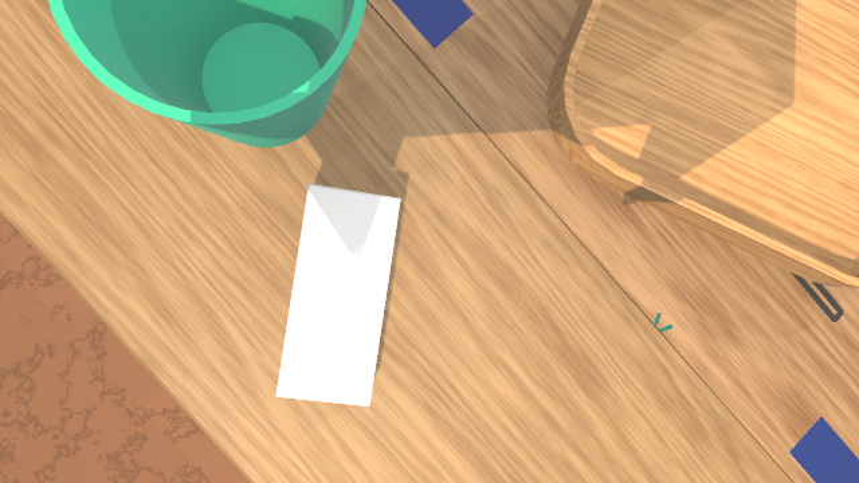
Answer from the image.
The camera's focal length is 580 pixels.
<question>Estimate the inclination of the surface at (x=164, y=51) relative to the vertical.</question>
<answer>7°</answer>
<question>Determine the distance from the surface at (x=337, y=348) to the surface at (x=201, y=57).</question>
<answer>5.1 inches</answer>
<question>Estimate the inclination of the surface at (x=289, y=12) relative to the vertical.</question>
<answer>7°</answer>
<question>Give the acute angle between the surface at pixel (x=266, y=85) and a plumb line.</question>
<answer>90°</answer>
